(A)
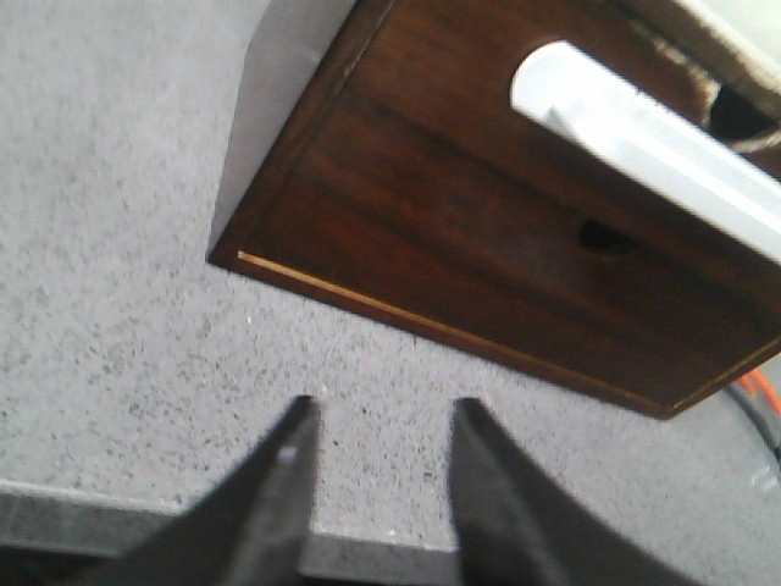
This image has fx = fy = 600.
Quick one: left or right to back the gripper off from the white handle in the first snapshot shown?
Left.
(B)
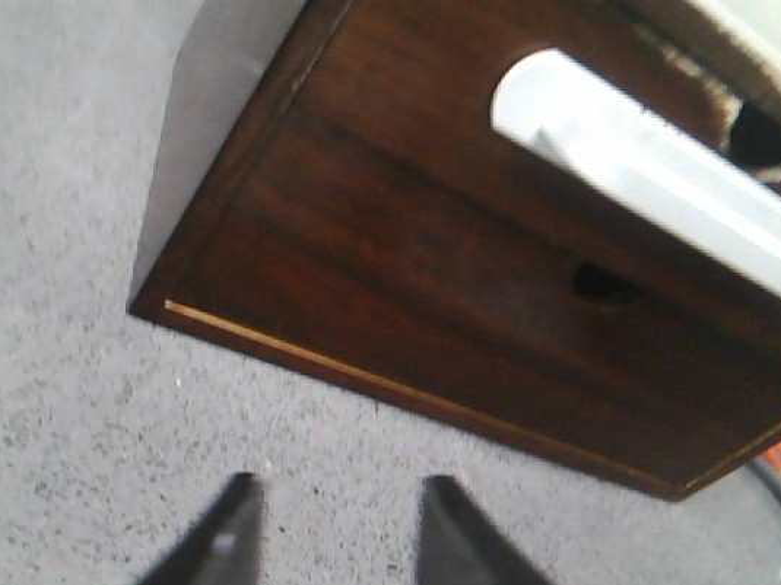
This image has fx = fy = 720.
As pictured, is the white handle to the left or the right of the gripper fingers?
Right.
